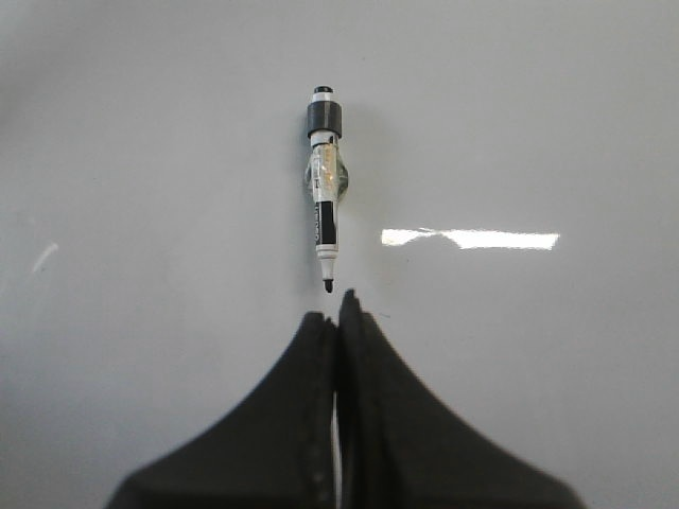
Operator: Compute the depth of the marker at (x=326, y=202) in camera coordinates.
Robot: around 13.2 in
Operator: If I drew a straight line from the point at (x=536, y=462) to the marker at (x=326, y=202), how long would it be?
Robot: around 8.6 in
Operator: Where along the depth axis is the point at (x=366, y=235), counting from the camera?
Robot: around 14.2 in
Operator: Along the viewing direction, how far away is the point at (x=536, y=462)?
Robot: around 13.6 in
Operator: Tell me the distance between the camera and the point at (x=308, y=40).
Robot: around 14.9 in
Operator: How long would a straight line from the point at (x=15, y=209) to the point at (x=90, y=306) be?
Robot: around 3.5 in
